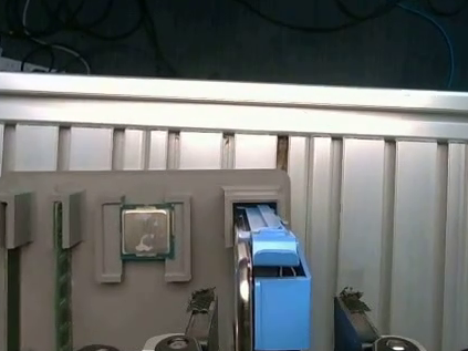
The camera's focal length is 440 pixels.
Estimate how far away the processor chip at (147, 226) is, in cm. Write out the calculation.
Physical size ~ 3.5 cm
Edge pixels: (147, 206), (147, 258)
Apparent size = 258 - 206 = 52 px
Distance = focal length * physical size / apparent size = 440 * 3.5 / 52 = 29.6 cm
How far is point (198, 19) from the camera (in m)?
1.149
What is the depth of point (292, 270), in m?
0.163
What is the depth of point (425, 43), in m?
1.161
